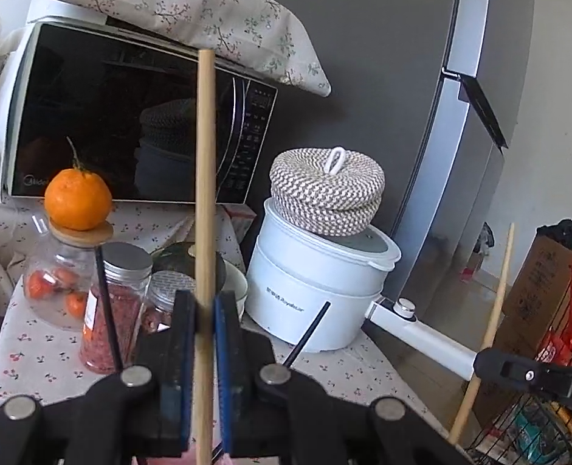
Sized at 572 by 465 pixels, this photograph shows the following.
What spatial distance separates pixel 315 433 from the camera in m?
0.065

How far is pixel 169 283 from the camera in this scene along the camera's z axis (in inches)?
15.11

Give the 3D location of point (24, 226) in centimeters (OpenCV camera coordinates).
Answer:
(-37.7, -0.4, 44.8)

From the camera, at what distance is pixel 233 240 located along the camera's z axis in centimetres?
79.8

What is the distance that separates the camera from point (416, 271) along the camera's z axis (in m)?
0.737

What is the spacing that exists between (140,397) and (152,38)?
518mm

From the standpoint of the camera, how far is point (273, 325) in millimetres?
549

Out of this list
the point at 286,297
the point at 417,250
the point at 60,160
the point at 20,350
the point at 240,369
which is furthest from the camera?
the point at 417,250

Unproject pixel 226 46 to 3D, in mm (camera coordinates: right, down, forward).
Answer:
(-83, -288, 525)

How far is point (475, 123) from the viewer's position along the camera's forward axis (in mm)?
690

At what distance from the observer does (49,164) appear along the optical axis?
42.2 cm

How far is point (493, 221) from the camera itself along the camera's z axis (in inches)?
99.59

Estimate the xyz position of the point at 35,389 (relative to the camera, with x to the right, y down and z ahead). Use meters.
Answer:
(-0.242, 0.167, 0.293)

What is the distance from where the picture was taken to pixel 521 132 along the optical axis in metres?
2.386

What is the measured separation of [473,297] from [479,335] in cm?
59.8

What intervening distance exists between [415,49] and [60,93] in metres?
0.649

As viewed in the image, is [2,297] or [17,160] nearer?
[17,160]

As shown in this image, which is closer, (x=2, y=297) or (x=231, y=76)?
(x=2, y=297)

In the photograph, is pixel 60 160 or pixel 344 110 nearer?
pixel 60 160

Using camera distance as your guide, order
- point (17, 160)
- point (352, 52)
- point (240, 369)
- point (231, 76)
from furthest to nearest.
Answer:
point (352, 52) > point (231, 76) > point (17, 160) > point (240, 369)

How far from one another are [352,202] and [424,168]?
28.7 cm

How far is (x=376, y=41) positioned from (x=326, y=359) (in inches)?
24.81

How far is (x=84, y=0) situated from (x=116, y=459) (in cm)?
45.5
